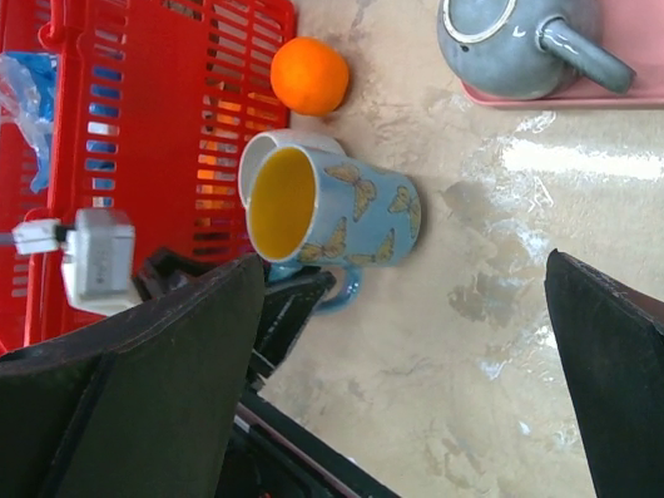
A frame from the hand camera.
Which direction in the picture, left or right, would the orange located at (310, 72) travel if it were pushed directly toward the gripper?
A. right
B. left
-> A
Ranked by vertical place in the image, with rank 1 nearest the top edge, which of the orange located at (310, 72) or the blue-grey mug located at (323, 208) has the lower-numbered rank?
A. the orange
B. the blue-grey mug
-> A
Shifting the gripper to the camera's right: is that moving closer to the orange located at (310, 72)?
A. yes
B. no
-> B
Would a line sliding down from the top of the photo reach the orange located at (310, 72) before the blue-grey mug located at (323, 208)?
A. no
B. yes
-> B
